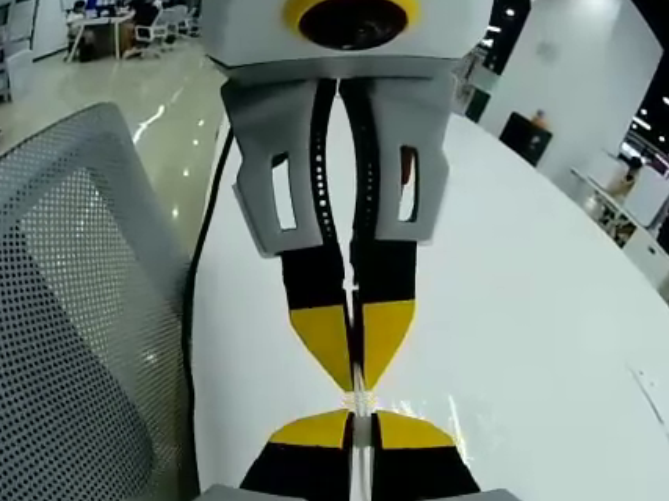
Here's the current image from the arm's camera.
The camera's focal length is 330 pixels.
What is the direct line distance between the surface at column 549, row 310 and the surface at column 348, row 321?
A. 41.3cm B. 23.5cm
A
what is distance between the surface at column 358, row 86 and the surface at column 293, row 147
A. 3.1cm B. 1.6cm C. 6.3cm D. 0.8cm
A
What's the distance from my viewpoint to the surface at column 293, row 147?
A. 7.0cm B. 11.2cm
B
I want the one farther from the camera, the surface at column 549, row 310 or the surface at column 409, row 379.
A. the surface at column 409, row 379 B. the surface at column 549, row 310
B
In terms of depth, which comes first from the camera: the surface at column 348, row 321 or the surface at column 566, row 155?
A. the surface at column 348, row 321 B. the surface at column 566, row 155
A
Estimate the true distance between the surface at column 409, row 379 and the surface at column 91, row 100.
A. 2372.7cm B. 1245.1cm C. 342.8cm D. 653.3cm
C
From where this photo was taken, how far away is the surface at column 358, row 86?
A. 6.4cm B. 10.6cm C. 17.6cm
B
